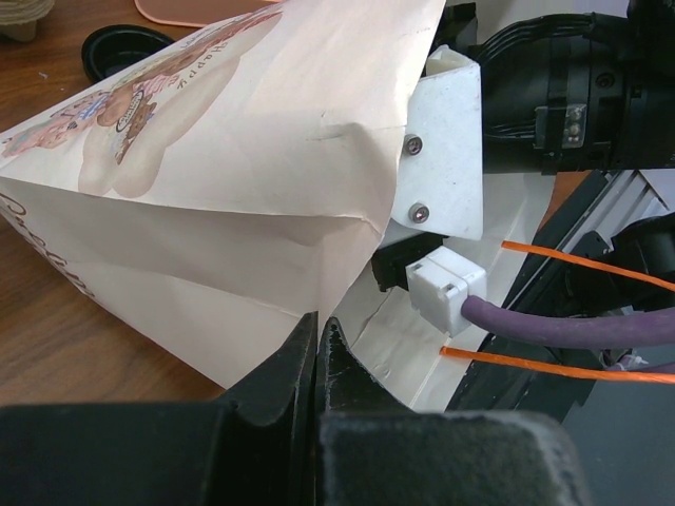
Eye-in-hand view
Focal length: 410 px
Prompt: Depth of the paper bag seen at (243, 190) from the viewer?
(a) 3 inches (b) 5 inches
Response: (b)

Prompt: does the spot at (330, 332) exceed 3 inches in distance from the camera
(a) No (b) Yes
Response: (b)

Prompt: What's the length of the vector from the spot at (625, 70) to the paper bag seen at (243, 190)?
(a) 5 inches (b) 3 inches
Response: (a)

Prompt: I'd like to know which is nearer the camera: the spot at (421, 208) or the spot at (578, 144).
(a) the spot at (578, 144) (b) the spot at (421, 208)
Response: (b)

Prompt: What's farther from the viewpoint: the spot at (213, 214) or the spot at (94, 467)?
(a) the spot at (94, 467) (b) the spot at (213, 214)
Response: (b)

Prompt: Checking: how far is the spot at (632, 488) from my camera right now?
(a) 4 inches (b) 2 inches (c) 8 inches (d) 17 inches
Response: (d)

